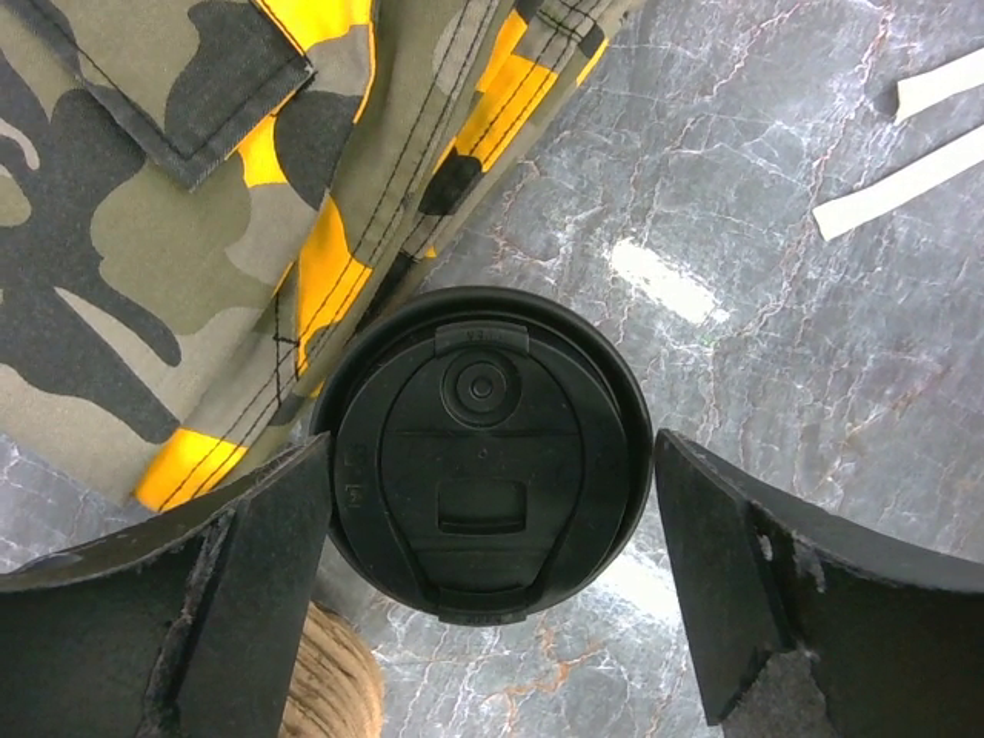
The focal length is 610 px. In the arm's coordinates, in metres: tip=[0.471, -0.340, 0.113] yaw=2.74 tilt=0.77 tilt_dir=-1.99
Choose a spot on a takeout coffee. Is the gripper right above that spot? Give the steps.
Takeout coffee: pixel (486, 452)
Where the gripper would land: (494, 446)
Offset right in the image ≈ -0.001 m
Offset up in the image ≈ 0.000 m
Image right, in the arm's axes = (cos(yaw), sin(yaw)) = (cos(2.74), sin(2.74)) = (-0.920, 0.391)
Image up, in the arm's axes = (-sin(yaw), cos(yaw)) = (-0.391, -0.920)
Move = offset right · image right + offset up · image up = -0.001 · (-0.920, 0.391) + 0.000 · (-0.391, -0.920) = (0.001, 0.000) m
New position = tip + move = (0.471, -0.340) + (0.001, 0.000) = (0.472, -0.340) m
Distance to move = √(0.001² + 0.000²) = 0.001 m
Lined up (within 0.02 m)? 0.001 < 0.02, so yes
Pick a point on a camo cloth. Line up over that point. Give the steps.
Camo cloth: pixel (168, 199)
Where the gripper would land: (494, 446)
Offset right in the image ≈ -0.104 m
Offset up in the image ≈ 0.070 m
Image right, in the arm's axes = (cos(yaw), sin(yaw)) = (cos(2.74), sin(2.74)) = (-0.920, 0.391)
Image up, in the arm's axes = (-sin(yaw), cos(yaw)) = (-0.391, -0.920)
Move = offset right · image right + offset up · image up = -0.104 · (-0.920, 0.391) + 0.070 · (-0.391, -0.920) = (0.068, -0.105) m
New position = tip + move = (0.471, -0.340) + (0.068, -0.105) = (0.539, -0.445) m
Distance to move = √(0.068² + (-0.105)²) = 0.125 m
Lined up before moving (within 0.02 m)? 0.125 ≥ 0.02, so no
